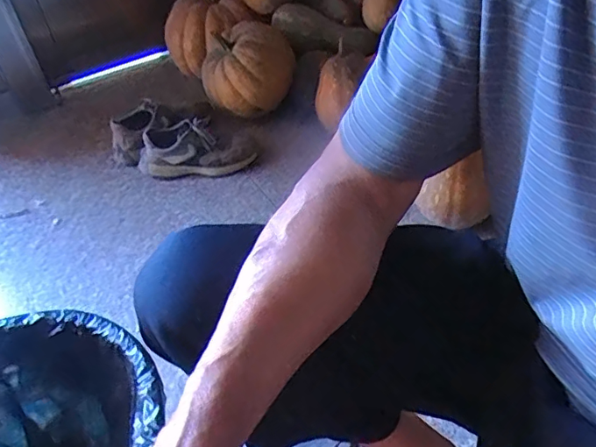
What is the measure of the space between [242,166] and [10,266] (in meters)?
0.501

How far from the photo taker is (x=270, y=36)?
1.196 m

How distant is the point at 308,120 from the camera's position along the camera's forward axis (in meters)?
1.196

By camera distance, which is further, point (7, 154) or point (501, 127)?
point (7, 154)

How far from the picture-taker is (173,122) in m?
1.179

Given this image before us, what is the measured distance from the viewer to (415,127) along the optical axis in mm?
309

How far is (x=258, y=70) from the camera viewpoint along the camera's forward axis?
1.148 meters

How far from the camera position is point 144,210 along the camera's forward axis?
1.072 meters

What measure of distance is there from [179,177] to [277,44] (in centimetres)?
38.6

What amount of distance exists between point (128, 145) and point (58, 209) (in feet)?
0.659

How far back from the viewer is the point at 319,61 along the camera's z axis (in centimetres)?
128.0

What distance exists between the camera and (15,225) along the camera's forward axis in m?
1.057

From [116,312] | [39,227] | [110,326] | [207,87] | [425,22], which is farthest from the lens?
[207,87]

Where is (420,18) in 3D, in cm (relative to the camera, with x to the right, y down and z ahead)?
(6.8, -11.5, 28.8)

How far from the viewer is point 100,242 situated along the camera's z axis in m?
1.019

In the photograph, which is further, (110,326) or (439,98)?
(110,326)

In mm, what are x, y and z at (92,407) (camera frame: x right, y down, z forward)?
(-233, 209, 583)

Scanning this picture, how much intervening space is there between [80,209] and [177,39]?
0.481 meters

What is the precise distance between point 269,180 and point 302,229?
79.2 centimetres

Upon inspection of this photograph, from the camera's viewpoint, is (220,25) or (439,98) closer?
(439,98)

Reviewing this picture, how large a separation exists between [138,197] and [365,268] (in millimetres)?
848

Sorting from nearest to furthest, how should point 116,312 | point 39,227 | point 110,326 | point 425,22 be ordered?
point 425,22
point 110,326
point 116,312
point 39,227

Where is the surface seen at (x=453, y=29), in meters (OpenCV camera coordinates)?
(0.082, -0.103, 0.272)
